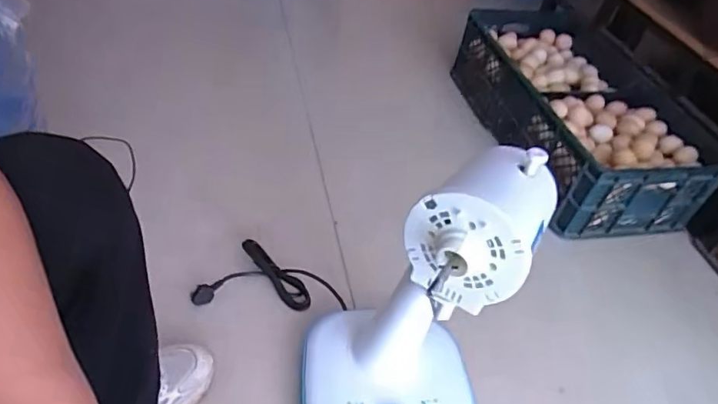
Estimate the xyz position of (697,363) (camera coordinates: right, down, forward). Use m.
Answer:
(0.564, 0.270, 0.916)

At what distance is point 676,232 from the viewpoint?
1132mm

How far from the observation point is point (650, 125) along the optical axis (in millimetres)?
1192

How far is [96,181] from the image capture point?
414 mm

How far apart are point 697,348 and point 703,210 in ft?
0.986

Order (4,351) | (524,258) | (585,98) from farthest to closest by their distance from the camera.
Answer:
(585,98) > (524,258) > (4,351)

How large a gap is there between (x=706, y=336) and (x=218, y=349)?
839 millimetres

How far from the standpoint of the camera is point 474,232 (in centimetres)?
48.0

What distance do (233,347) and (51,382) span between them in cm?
59.2

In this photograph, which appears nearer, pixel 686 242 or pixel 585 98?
pixel 686 242

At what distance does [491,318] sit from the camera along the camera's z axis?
0.897 m

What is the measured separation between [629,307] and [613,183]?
22.4 cm

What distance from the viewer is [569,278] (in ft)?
3.254

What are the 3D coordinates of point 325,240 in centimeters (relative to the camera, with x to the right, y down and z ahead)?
(-6.4, 7.2, 98.9)

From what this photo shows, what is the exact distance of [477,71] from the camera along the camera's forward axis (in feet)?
4.630

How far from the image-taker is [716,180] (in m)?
1.047

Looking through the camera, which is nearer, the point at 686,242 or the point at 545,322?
the point at 545,322

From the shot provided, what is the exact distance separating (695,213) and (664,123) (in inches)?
8.26

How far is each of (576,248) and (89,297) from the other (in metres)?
0.888

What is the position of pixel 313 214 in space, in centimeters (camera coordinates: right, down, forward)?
(-9.0, 2.4, 102.4)

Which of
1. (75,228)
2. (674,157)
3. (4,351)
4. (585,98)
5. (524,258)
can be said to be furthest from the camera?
(585,98)

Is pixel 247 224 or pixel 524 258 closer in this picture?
pixel 524 258

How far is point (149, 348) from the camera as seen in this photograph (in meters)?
0.500
